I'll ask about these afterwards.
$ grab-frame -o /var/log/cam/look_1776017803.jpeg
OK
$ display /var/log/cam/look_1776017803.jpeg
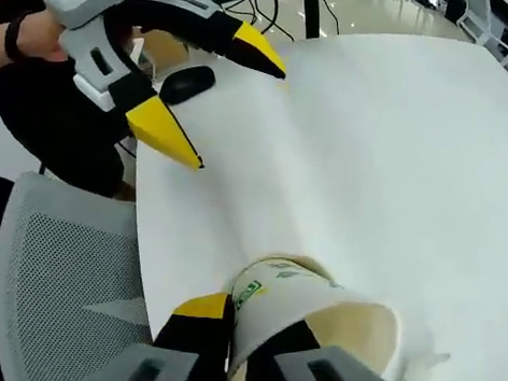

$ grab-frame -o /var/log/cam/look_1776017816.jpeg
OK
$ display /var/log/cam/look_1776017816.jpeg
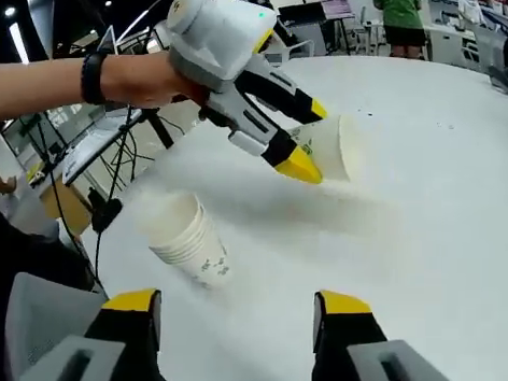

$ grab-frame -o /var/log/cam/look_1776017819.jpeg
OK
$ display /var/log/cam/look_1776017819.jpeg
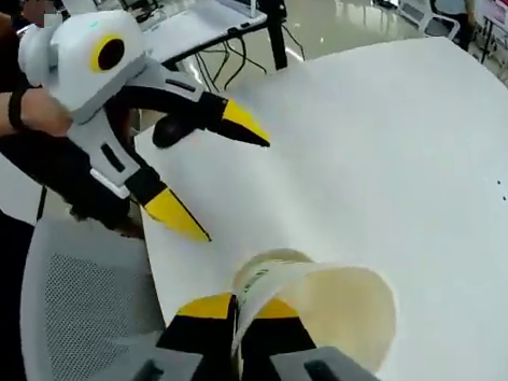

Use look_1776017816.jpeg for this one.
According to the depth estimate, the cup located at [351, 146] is 7.6 in from the camera.
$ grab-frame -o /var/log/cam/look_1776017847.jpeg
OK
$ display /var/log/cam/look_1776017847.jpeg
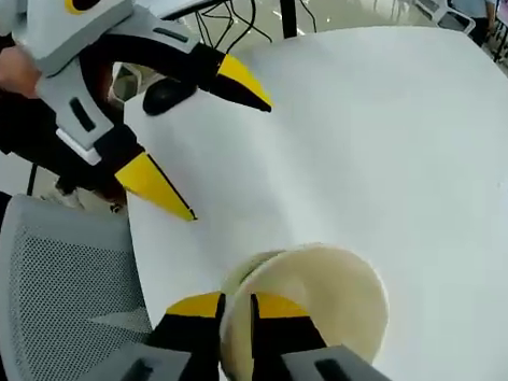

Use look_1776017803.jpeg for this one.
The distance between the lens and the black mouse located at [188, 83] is 13.2 in.
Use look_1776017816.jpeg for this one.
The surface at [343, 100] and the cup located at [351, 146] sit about 16.7 in from each other.
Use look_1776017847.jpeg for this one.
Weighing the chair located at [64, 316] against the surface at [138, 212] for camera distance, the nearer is the chair located at [64, 316].
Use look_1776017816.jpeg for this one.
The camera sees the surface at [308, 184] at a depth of 14.1 in.
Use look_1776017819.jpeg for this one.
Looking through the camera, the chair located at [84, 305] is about 7.7 in away.
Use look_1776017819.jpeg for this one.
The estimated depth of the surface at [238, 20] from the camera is 12.0 in.
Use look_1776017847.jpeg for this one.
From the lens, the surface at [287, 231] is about 9.7 in away.
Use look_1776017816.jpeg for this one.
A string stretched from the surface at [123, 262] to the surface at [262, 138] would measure 13.5 in.
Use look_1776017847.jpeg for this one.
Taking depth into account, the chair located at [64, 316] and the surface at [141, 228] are 6.3 in apart.
